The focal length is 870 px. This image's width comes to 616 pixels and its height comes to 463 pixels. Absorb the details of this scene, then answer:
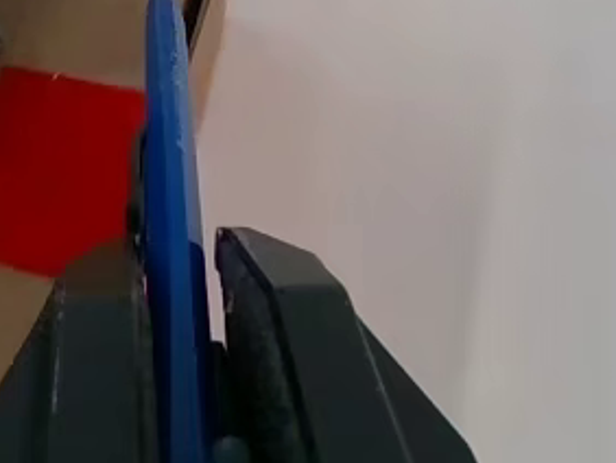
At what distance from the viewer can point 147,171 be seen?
94 mm

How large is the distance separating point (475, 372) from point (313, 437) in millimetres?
179

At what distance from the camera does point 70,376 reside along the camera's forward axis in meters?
0.064

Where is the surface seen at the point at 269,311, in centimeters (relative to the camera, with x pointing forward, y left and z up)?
(7.5, 0.3, -0.7)

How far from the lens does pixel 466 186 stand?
248mm

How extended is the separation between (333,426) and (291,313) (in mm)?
12

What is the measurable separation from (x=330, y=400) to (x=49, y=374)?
2.2 centimetres

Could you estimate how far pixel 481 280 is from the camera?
242mm

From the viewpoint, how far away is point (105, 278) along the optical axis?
76 mm

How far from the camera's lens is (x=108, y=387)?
0.063m

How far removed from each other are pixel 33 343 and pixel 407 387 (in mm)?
31

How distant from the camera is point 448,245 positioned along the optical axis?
0.243 metres

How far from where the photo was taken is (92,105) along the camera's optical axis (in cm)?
17.1

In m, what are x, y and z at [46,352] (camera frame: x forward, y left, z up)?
(0.068, 0.021, -0.010)

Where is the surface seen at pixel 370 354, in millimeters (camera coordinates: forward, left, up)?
(73, -5, -10)

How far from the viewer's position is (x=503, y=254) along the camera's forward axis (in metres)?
0.243
